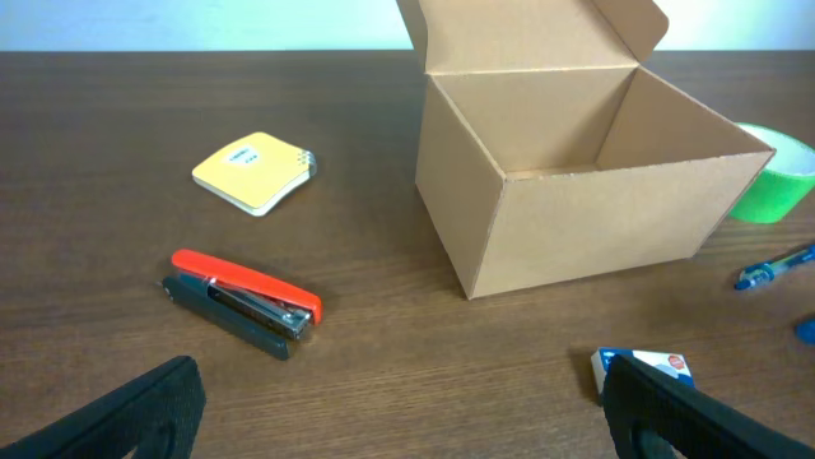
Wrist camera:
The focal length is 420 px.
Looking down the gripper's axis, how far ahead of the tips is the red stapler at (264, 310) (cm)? Approximately 12.9 centimeters.
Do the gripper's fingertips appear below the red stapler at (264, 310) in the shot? Yes.
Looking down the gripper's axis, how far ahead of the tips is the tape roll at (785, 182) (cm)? Approximately 24.9 centimeters.
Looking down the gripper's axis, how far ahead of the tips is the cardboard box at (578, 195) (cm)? Approximately 15.3 centimeters.
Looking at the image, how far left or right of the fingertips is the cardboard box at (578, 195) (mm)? 99 millimeters to the right.
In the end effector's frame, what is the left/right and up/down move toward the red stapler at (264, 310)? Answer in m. 0.085 meters to the left and 0.079 meters down.
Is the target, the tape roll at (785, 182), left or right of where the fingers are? Right.
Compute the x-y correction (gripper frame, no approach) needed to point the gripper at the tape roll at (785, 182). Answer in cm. 31.0 centimeters to the right and 4.1 centimeters down.
